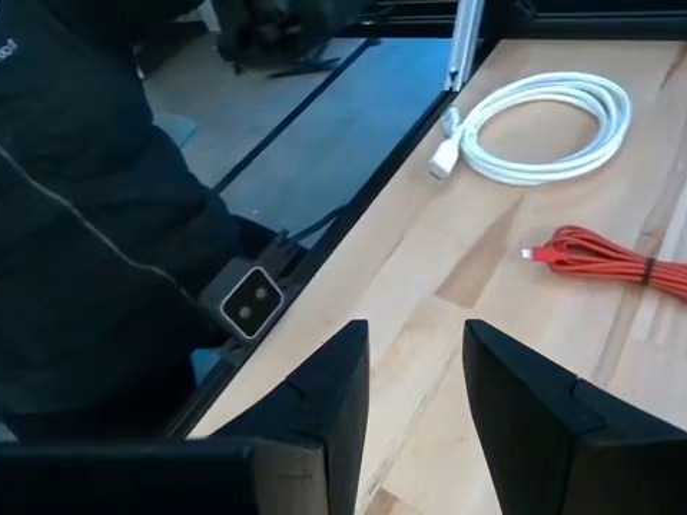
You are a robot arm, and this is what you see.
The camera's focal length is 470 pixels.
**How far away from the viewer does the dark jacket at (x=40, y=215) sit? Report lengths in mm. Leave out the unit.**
394

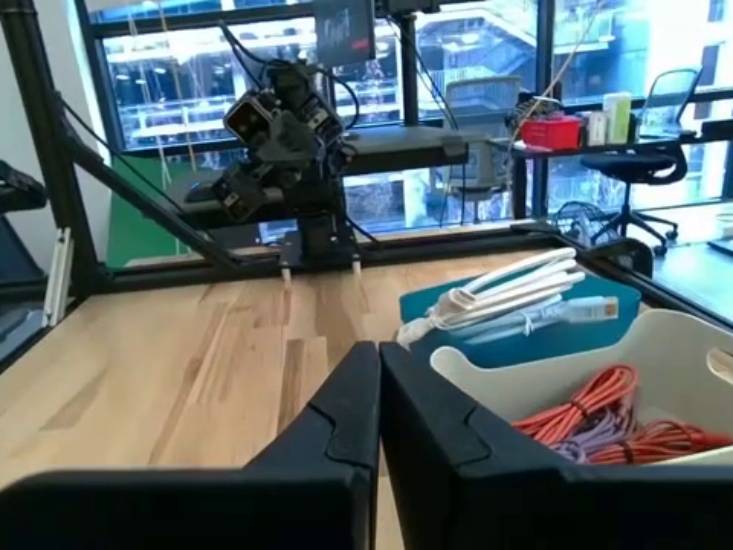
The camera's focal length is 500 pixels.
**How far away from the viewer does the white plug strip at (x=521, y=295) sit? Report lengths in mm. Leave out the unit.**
380

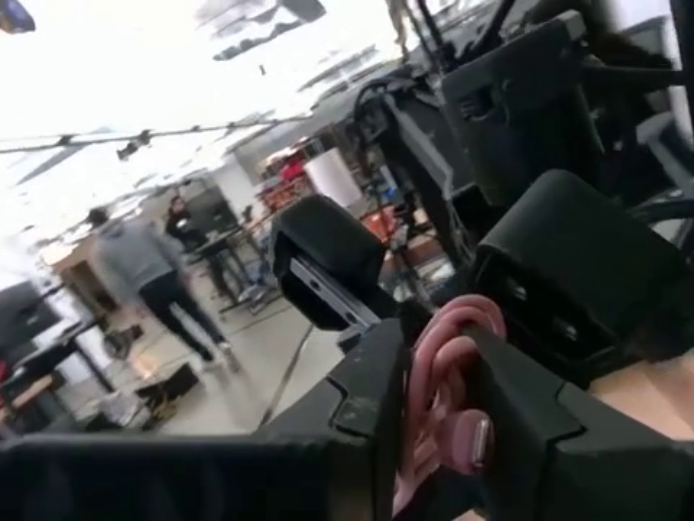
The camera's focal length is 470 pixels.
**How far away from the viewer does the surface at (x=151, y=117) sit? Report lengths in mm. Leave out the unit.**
5008

